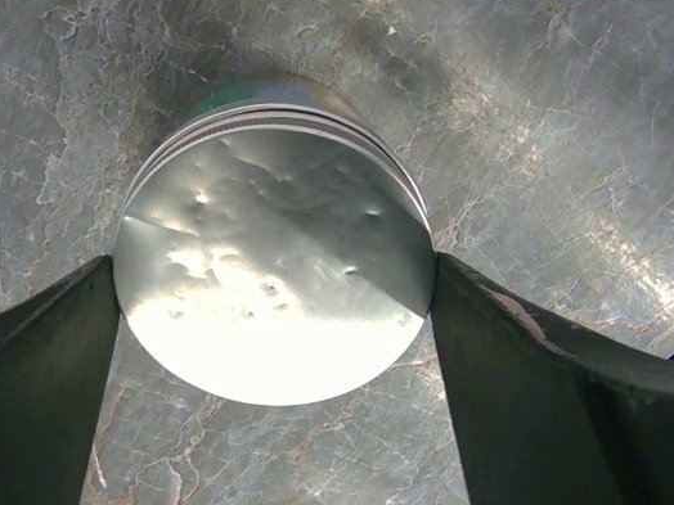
Input: How far apart are the jaw tips and the grey round lid disc? Use centimeters.
Output: 1.3 centimetres
